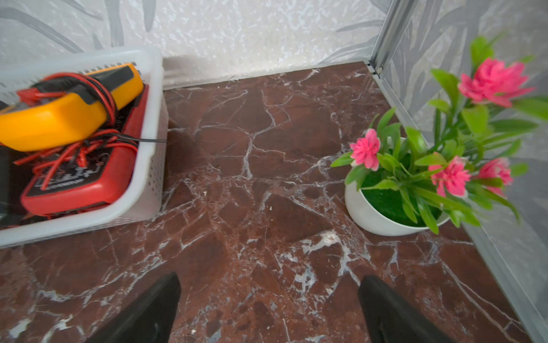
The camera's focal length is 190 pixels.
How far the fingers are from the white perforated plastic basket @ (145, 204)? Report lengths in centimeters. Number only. 20
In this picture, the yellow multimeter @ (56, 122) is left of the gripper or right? left
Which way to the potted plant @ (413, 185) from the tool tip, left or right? right
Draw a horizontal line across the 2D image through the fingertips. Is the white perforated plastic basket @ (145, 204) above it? Yes
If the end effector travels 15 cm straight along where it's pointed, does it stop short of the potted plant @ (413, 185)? No
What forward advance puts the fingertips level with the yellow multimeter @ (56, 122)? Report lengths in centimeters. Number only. 9
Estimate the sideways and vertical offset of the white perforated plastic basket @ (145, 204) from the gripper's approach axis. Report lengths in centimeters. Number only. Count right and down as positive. -15, 5
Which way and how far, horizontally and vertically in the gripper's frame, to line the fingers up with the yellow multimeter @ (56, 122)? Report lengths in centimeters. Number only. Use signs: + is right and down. -17, -5
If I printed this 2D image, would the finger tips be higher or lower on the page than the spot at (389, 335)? Higher
